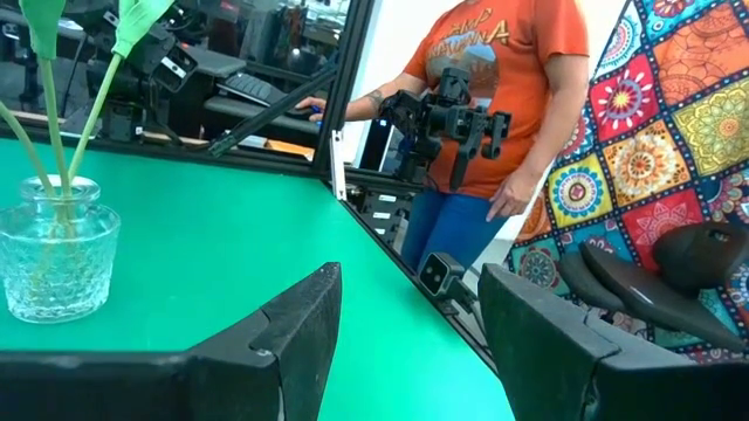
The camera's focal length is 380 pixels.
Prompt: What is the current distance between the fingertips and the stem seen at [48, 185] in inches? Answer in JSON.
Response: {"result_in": 11.0}

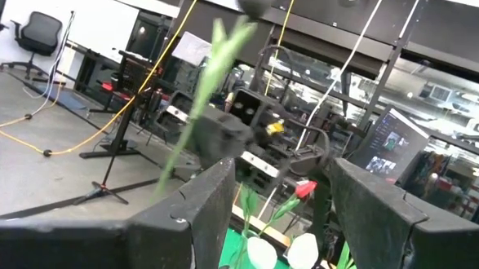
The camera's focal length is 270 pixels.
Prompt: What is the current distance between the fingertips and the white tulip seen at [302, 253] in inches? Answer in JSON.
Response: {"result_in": 9.4}

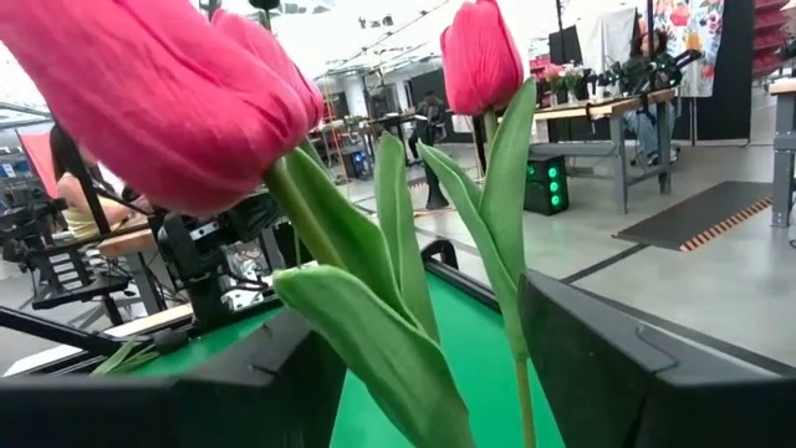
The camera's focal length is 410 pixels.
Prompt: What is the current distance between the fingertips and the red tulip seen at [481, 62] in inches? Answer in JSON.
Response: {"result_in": 3.8}

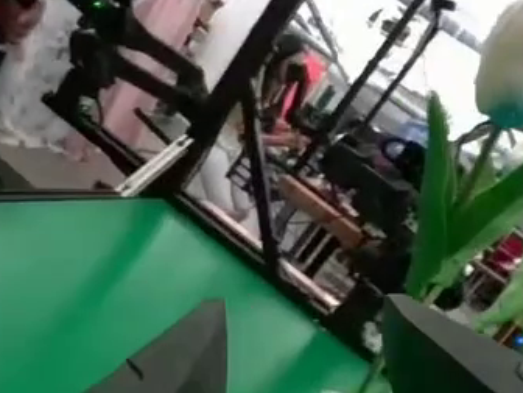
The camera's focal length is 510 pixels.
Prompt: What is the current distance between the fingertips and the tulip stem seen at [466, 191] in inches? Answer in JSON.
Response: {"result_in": 5.7}

